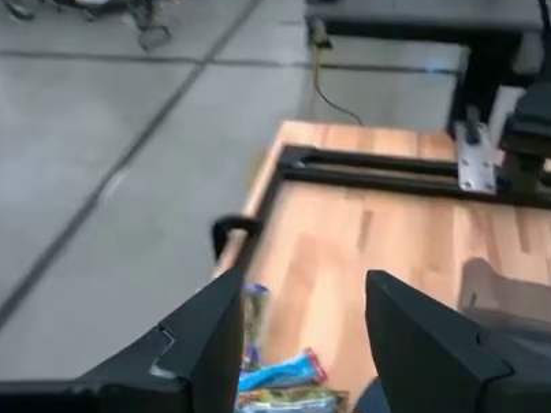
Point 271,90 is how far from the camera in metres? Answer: 2.67
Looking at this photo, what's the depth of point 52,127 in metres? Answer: 2.57
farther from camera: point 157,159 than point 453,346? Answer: yes
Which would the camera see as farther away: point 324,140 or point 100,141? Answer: point 100,141
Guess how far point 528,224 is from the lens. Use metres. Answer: 0.64
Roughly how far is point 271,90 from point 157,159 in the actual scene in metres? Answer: 0.84
